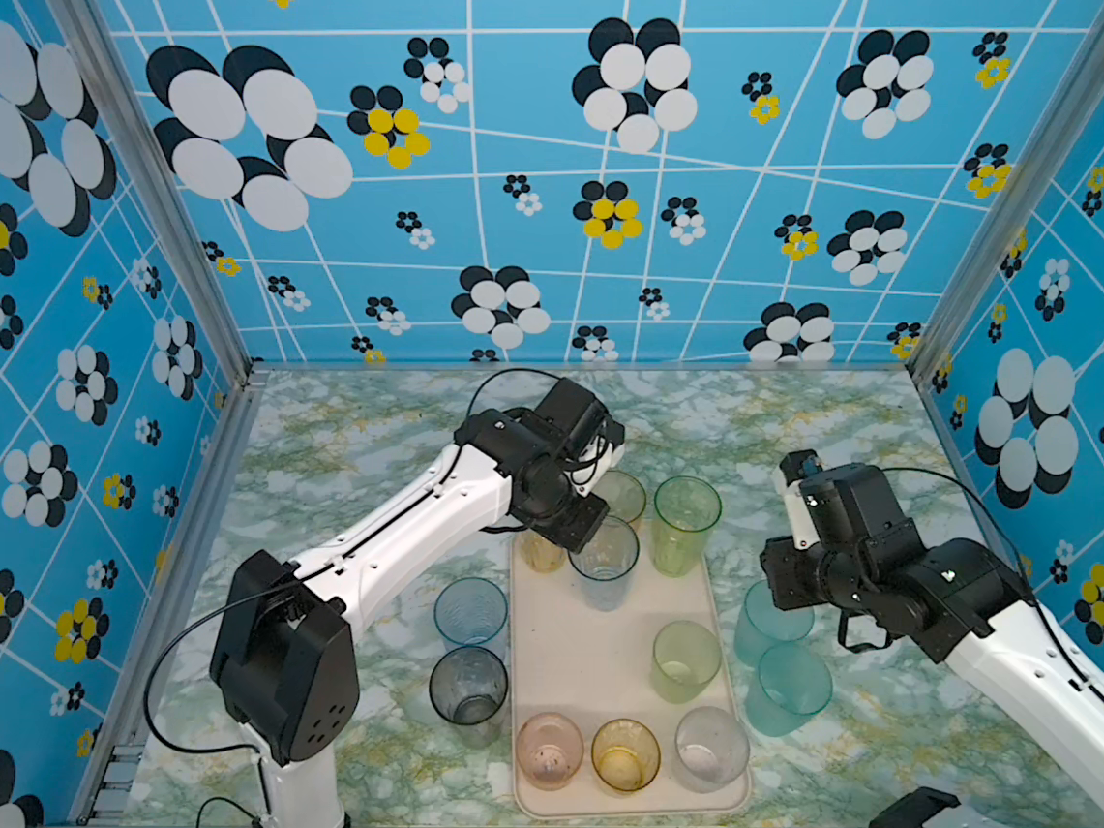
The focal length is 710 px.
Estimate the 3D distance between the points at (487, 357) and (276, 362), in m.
0.37
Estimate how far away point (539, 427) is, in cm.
66.5
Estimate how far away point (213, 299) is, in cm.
113.3
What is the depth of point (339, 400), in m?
1.19
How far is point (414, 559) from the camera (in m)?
0.53
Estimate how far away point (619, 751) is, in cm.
82.6
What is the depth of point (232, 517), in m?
1.05
